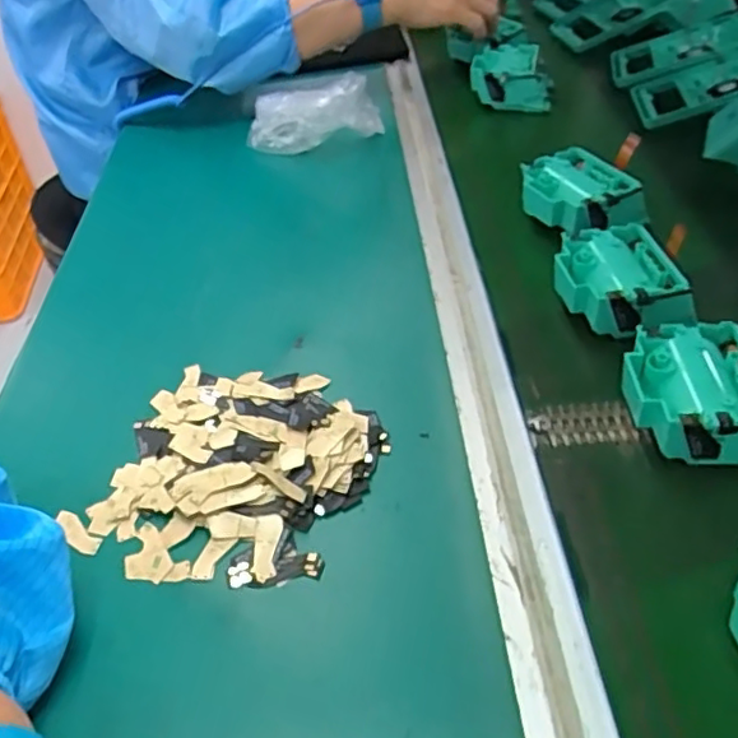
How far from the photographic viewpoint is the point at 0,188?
5.565ft

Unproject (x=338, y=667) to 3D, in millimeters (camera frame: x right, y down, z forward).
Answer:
(-14, 137, 328)

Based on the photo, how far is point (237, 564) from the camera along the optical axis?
0.359 metres

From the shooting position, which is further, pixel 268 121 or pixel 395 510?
pixel 268 121

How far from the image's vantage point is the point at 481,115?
30.40 inches

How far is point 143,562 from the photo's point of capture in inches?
14.25

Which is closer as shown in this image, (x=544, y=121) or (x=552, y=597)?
(x=552, y=597)

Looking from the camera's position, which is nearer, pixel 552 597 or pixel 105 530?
pixel 552 597

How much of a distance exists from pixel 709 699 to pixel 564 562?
7.9 centimetres

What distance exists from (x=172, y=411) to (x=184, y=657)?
15.6 centimetres

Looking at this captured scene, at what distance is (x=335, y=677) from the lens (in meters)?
0.326

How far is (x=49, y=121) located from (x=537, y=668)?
858 millimetres

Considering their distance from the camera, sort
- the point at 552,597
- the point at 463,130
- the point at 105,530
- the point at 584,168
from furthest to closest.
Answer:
the point at 463,130
the point at 584,168
the point at 105,530
the point at 552,597

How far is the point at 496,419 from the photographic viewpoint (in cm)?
42.4

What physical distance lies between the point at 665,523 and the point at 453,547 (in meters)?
0.106

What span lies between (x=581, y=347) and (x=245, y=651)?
280 millimetres

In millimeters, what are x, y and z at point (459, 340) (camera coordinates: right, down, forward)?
(59, -19, 475)

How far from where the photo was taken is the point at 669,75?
0.749 metres

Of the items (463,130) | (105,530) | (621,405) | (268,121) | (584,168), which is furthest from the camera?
(463,130)

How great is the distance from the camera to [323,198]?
26.12 inches

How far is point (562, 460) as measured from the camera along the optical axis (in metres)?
0.402

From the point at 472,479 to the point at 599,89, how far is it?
57.3 centimetres

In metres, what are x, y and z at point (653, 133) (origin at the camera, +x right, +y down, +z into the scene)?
(0.273, -0.228, 0.704)
